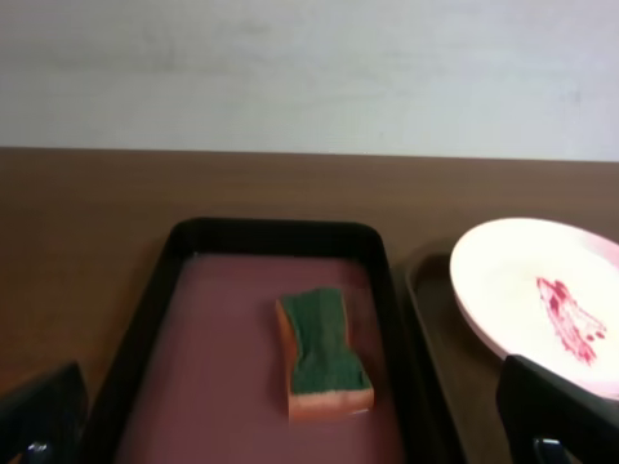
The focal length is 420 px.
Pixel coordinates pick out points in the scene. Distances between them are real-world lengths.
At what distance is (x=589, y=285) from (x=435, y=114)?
330mm

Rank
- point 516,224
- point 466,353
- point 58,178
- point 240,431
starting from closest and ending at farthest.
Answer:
1. point 240,431
2. point 466,353
3. point 516,224
4. point 58,178

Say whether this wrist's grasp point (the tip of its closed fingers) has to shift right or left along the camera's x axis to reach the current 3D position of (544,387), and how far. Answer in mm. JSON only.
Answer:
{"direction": "right", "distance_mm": 49}

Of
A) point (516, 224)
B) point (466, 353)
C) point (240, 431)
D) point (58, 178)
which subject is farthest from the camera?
point (58, 178)

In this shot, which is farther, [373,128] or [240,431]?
[373,128]

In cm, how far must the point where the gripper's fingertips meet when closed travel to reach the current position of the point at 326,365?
19.1

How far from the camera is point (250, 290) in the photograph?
36.7cm

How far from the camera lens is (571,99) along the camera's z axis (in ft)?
2.001

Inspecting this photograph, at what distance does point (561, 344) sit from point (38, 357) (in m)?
0.395

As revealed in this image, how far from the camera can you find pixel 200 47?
21.72 inches

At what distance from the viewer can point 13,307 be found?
339mm

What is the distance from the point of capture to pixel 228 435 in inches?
10.08

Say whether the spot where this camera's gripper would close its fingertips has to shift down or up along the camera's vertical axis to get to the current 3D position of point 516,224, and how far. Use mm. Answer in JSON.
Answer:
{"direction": "up", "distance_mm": 41}

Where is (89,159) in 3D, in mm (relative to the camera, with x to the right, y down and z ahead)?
(-315, -104, 586)

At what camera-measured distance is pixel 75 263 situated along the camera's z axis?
0.392m

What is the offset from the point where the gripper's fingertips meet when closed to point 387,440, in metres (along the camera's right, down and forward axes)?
(0.052, 0.095, 0.164)

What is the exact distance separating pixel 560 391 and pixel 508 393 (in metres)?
0.018

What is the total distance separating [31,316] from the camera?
33.2 cm

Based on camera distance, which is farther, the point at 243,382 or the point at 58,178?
the point at 58,178

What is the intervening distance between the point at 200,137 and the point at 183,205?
168 millimetres

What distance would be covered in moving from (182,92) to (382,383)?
477 millimetres

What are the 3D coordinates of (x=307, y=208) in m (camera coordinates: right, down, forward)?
(-0.003, -0.028, 0.501)

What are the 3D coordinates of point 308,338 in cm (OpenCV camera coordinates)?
(-0.1, 7.5, 29.5)

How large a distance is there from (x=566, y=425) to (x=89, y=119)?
669 mm

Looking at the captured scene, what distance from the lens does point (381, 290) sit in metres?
0.357

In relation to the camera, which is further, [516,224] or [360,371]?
[516,224]

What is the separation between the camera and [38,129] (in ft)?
1.974
